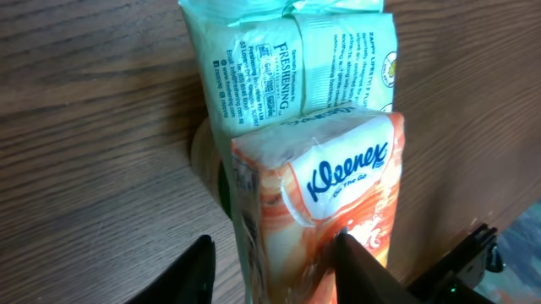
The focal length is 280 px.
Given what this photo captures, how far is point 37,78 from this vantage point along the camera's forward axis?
0.140 meters

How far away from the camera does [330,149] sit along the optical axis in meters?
0.074

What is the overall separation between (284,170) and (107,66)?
0.138 meters

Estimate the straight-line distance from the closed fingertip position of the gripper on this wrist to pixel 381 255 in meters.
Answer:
0.041

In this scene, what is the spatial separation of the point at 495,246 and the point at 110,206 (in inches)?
21.77

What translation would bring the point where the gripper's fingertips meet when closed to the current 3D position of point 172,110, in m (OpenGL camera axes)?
(-0.062, 0.061, -0.081)

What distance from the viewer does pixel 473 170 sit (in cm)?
39.1

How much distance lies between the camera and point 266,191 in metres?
0.069

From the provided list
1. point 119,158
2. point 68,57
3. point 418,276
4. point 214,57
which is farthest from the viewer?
point 418,276

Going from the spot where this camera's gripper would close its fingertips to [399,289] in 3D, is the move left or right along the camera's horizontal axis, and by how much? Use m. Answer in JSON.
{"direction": "right", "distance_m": 0.029}

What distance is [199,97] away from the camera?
182 millimetres

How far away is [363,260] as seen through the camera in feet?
0.226

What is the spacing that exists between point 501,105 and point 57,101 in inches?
19.77

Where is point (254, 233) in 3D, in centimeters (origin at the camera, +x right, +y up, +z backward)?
(-0.5, -2.3, -7.8)

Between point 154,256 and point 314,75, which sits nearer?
point 314,75

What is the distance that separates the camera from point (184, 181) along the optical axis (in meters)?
0.192

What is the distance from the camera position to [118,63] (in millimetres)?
155

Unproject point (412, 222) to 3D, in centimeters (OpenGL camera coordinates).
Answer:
(18.0, -8.9, -34.8)

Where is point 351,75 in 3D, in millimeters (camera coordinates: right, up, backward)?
(28, 27, -95)

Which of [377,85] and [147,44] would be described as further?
[147,44]

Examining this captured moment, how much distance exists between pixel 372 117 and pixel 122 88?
142 millimetres

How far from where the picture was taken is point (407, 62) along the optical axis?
26.9 cm

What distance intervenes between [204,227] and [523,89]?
493 millimetres

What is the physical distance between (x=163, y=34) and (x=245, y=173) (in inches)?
5.11

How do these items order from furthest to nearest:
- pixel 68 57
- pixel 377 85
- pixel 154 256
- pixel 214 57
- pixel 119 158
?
pixel 154 256
pixel 119 158
pixel 68 57
pixel 377 85
pixel 214 57

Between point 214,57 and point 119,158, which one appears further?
point 119,158

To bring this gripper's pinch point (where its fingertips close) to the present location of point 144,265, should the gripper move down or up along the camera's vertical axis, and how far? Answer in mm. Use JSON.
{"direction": "down", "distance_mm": 46}
